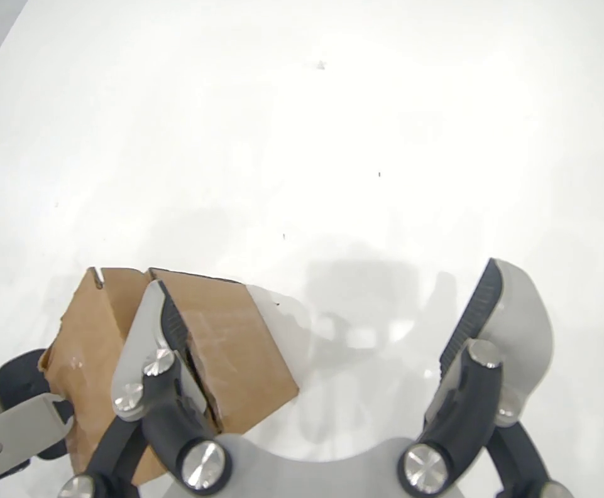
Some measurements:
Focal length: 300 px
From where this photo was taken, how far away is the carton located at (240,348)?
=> Approximately 15.0 cm.
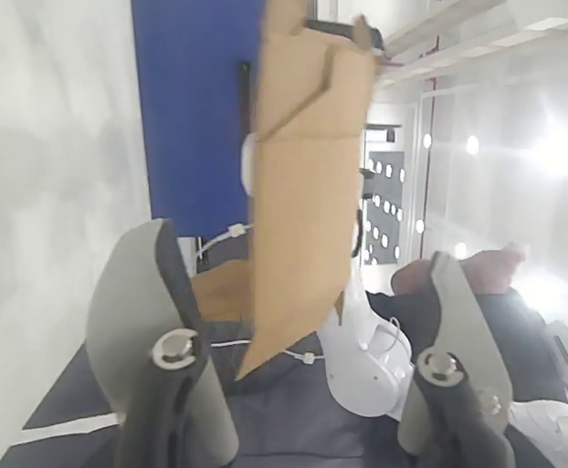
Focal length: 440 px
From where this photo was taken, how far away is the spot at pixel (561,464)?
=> Approximately 49.3 cm.
